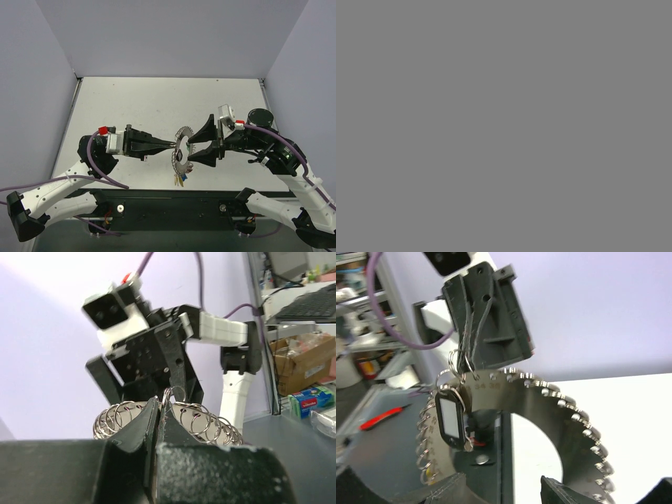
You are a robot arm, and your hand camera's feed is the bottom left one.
Input: what's the real distance the spot at column 163, row 272 to the blue-green packet at column 310, row 399
Measure in inches. A rough figure will do.
Output: About 25 inches.
Input: How do the spot at column 239, row 406 and the blue-green packet at column 310, row 399 compare, which is closer to the camera?
Output: The closer one is the spot at column 239, row 406.
Input: Which sits in front relative to the camera, the spot at column 157, row 336 or the spot at column 246, row 262?
Output: The spot at column 157, row 336.
Input: Tell me: the spot at column 275, row 374 or the spot at column 163, row 272, which is nearer the camera?
Output: Looks like the spot at column 163, row 272.
Input: How far back from the lens is the spot at column 294, row 420, in inches? A rough figure will do.
Output: It's 29 inches away.
Input: How far off is the spot at column 29, row 388 from whoever took this picture, in inches? A rough figure will do.
Output: Roughly 30 inches.
